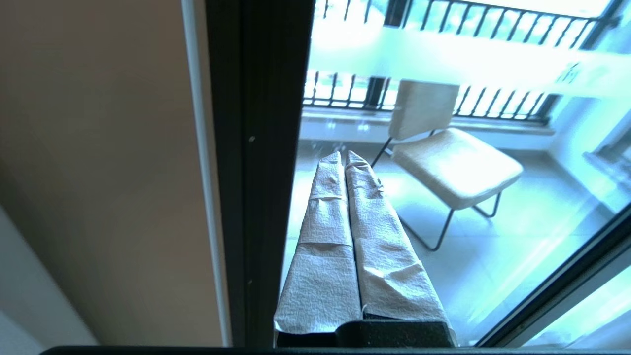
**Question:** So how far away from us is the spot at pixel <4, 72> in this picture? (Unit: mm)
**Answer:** 270 mm

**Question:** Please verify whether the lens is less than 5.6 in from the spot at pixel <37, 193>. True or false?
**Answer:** False

